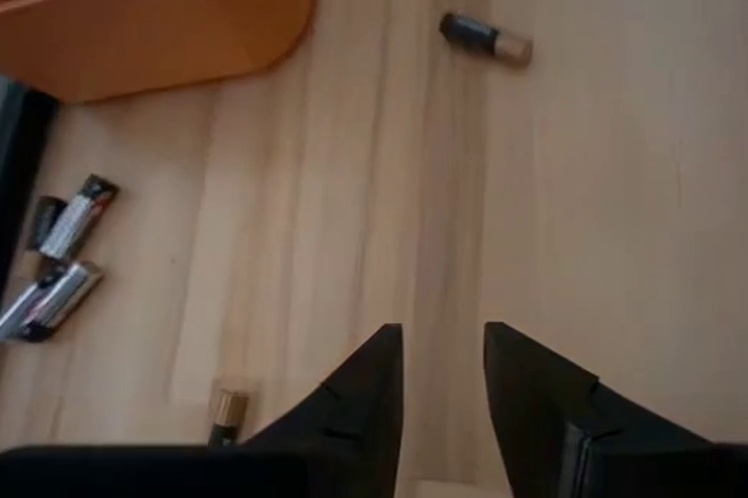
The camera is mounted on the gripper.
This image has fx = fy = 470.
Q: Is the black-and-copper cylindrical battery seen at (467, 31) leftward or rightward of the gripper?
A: With the gripper as reference, the black-and-copper cylindrical battery seen at (467, 31) sits to the right.
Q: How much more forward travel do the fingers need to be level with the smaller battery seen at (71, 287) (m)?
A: Along the tool axis, the smaller battery seen at (71, 287) sits beyond the tool tip by 0.123 m.
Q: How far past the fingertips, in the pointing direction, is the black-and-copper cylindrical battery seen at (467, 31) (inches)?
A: Moving straight along its axis, the tool tip reaches the level of the black-and-copper cylindrical battery seen at (467, 31) after 5.0 in.
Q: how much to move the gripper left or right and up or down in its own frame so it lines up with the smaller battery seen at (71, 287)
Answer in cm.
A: The alignment correction needed for the smaller battery seen at (71, 287) in the tool frame is 17.7 cm to the left and 3.8 cm down.
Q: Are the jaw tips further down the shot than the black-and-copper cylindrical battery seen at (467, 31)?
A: Yes.
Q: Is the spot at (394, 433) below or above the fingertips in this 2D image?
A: The spot at (394, 433) appears below the fingertips in the 2D image.
